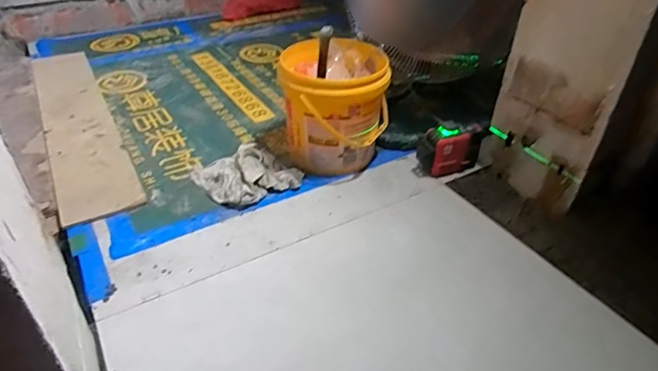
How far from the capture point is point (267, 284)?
0.84 meters

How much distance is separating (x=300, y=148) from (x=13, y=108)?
81.4 centimetres

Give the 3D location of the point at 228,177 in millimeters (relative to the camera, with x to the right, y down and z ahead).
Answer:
(-222, -18, 1012)

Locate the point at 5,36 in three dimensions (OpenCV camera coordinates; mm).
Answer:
(-1138, -522, 1612)

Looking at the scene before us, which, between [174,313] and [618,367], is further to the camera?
[174,313]

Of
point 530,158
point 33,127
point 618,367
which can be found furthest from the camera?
point 33,127

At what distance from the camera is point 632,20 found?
0.72 m

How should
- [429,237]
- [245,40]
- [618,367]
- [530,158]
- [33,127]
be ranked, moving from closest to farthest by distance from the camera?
[618,367]
[429,237]
[530,158]
[33,127]
[245,40]

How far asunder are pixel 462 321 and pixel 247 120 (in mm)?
793

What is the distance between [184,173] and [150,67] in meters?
0.64

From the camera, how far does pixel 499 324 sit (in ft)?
2.55

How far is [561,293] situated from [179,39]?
156.1 cm

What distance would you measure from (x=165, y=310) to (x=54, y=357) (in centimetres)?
33.3

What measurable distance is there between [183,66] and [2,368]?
1274 millimetres

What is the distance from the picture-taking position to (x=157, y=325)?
0.76 metres

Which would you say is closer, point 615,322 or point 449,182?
point 615,322

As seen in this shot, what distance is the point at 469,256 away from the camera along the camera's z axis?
0.86m

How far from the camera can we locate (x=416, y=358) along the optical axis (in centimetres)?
78.5

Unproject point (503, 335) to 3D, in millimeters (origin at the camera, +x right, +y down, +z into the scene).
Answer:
(292, 251, 766)

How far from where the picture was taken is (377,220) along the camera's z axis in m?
0.94

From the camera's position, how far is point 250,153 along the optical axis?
109.3cm

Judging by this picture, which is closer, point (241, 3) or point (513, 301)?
point (513, 301)

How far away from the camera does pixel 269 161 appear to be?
109.4cm
